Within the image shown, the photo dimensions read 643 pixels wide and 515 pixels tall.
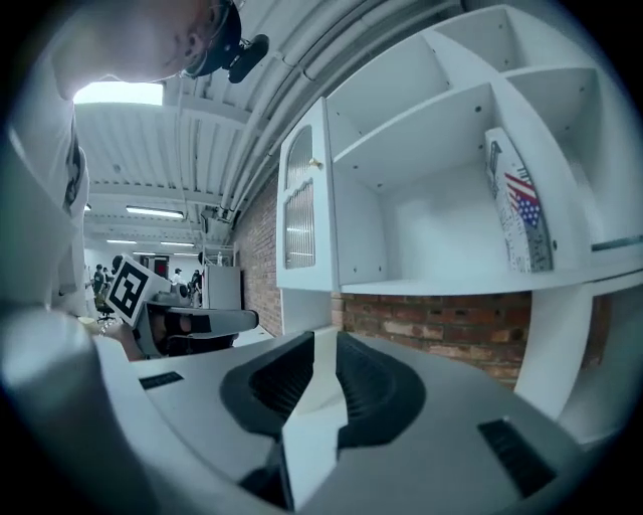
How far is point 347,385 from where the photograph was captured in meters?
0.087

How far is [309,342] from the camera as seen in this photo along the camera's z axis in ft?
0.321

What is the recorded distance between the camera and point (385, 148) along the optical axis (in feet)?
0.961

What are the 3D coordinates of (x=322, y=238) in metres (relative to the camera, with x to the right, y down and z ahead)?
(-0.001, -0.043, 0.343)

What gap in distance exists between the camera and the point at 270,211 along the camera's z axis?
5.034 ft

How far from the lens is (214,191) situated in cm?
249.6

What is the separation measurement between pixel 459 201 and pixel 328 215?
360 millimetres

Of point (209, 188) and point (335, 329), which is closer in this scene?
point (335, 329)

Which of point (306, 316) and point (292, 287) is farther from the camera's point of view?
point (306, 316)

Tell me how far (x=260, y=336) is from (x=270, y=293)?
1.390 ft

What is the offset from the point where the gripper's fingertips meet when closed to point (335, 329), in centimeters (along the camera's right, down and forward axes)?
(6.5, 28.0, 56.1)

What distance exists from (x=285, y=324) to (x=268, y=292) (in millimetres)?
1015

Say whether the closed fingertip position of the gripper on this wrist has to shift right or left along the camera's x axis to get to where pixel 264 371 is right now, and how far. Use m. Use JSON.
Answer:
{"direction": "left", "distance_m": 0.021}

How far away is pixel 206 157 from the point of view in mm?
1614

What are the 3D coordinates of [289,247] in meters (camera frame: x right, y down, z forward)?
(-0.105, -0.032, 0.483)

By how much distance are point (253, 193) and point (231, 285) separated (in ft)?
4.861

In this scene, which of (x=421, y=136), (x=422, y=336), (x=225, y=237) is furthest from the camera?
(x=225, y=237)

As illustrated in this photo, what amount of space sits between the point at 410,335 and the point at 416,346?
0.145 ft

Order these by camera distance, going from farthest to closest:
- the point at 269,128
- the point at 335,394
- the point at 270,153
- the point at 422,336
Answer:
1. the point at 270,153
2. the point at 269,128
3. the point at 335,394
4. the point at 422,336

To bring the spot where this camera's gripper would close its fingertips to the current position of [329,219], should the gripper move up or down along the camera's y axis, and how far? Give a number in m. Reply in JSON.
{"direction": "up", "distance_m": 0.136}

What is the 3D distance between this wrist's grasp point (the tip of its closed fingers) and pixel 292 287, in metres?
0.339

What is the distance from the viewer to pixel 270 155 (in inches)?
52.92

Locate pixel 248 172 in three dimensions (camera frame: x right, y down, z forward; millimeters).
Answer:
(-868, -1003, 1555)

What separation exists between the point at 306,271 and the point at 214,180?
2.904 metres

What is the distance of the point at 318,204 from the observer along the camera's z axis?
359mm

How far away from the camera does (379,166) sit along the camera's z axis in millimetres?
360

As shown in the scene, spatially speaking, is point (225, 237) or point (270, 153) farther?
point (225, 237)
